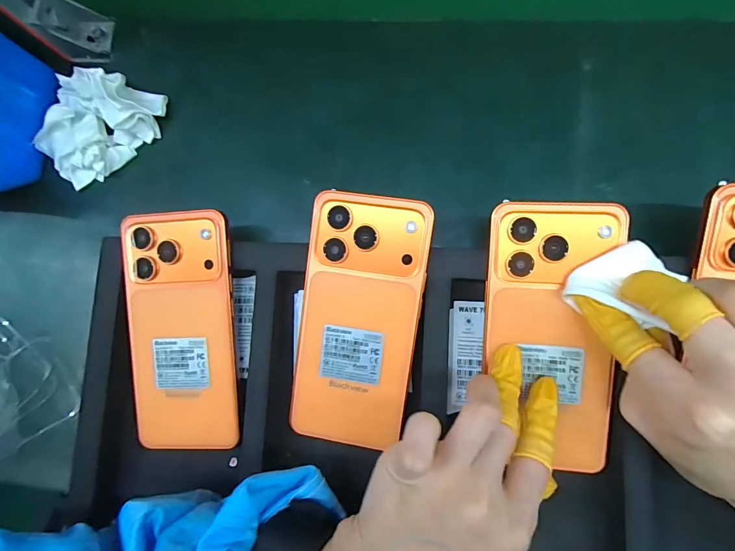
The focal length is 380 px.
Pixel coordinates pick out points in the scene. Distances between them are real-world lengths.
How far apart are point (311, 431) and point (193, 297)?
0.397ft

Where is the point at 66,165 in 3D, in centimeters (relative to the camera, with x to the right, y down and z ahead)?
(-24.1, -8.8, 30.3)

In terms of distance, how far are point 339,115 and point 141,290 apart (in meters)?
0.190

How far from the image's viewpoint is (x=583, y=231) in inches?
8.70

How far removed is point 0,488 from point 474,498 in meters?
0.685

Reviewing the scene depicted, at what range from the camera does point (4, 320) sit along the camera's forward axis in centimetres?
31.2

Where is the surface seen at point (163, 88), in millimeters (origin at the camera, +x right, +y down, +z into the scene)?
(-166, -153, 309)

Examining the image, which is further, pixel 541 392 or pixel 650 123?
pixel 650 123

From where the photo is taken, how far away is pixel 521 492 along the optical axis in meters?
0.184

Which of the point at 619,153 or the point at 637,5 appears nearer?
the point at 619,153

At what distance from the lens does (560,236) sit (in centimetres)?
22.2

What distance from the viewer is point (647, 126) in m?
0.264

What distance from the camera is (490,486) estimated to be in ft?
0.578

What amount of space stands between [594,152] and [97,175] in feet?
1.258

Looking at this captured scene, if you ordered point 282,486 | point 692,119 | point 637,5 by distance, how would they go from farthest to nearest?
point 637,5
point 692,119
point 282,486

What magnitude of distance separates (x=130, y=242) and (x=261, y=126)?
0.422 ft

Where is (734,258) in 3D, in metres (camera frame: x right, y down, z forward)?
(0.203, -0.010, 0.210)

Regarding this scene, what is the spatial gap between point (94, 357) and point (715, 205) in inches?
15.84

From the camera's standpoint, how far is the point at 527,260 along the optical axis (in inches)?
8.88

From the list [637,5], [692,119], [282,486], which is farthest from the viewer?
[637,5]

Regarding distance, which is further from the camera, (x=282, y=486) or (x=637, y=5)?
(x=637, y=5)

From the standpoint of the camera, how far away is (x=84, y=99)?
311 millimetres

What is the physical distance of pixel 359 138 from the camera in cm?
28.5
